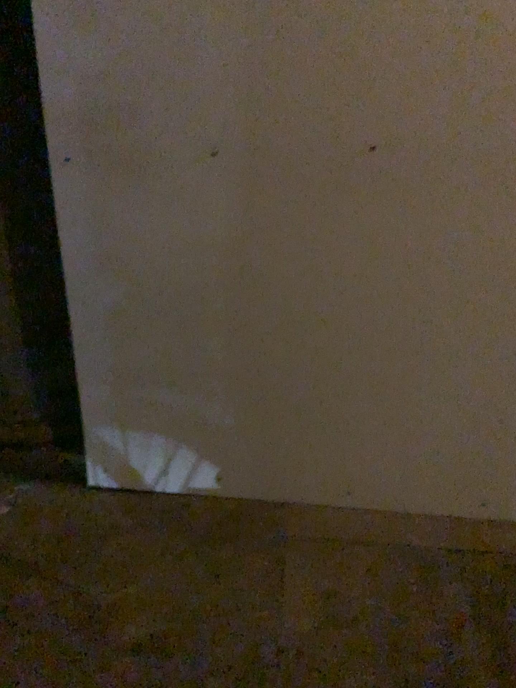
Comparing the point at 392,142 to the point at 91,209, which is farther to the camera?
the point at 91,209

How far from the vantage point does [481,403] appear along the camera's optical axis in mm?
1694

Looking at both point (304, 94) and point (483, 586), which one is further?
point (483, 586)

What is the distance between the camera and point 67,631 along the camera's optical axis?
1429 mm

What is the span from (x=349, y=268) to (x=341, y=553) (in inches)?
32.1

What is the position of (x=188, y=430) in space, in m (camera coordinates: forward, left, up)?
(1.85, 0.22, -0.30)

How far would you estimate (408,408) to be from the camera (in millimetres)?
1727

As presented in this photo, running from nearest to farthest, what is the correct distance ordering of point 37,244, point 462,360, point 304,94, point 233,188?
point 304,94 → point 233,188 → point 462,360 → point 37,244

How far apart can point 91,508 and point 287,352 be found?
0.81m

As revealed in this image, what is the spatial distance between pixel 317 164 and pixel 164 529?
1.15 m

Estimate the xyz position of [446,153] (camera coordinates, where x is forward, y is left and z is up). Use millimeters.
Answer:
(1444, -475, 460)

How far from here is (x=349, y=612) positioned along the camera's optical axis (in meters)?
1.47

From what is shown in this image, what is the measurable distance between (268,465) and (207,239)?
755 mm

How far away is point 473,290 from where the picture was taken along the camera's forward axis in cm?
157

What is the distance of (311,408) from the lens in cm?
176

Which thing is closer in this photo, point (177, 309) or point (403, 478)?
point (177, 309)

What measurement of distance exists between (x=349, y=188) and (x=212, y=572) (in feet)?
3.63

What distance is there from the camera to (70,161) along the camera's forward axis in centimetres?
155

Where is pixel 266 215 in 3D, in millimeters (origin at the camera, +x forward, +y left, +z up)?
(1551, -25, 327)

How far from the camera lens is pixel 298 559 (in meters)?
1.64

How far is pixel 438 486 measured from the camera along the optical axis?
1.81 m

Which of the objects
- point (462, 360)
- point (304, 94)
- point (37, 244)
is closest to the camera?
point (304, 94)

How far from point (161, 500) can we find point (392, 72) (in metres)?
1.42
